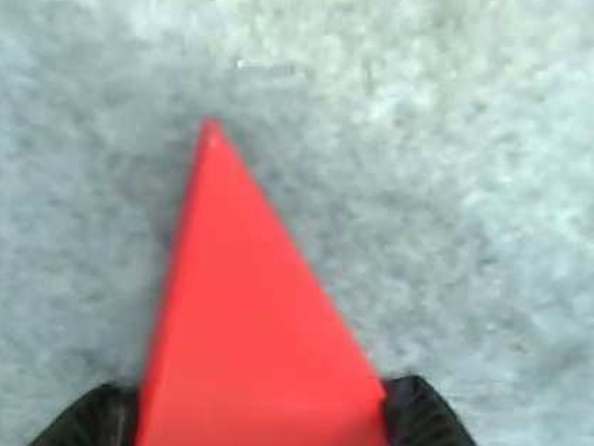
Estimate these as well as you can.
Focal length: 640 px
Q1. Please tell me the depth of the surface at [588, 439] as seen from the camera. Round it. Spell it out.
A1. Eleven centimetres.

Q2. So how far is the red triangle seen at [244, 352] from the surface at [251, 103]? Round it. Spell it out.
A2. Four centimetres.

Q3. I want to know how far the surface at [590, 27] is from the camera. Round it. Spell it out.
A3. Nine centimetres.

Q4. Is the surface at [321, 129] in excess of 20 centimetres from the lens? Write 1 for yes and 0 for no.
A4. 0

Q5. Say the depth of the surface at [537, 175]. Round it. Spell it out.
A5. Nine centimetres.

Q6. How far is the surface at [537, 175] located from the surface at [92, 86]? Round it. Spell it out.
A6. Six centimetres.

Q7. Find the distance between the red triangle seen at [244, 352] and the camera. Round it. Spell it out.
A7. Ten centimetres.

Q8. Give an estimate of the distance between the surface at [590, 27] and the surface at [321, 129]. Round it. Spell it out.
A8. Four centimetres.

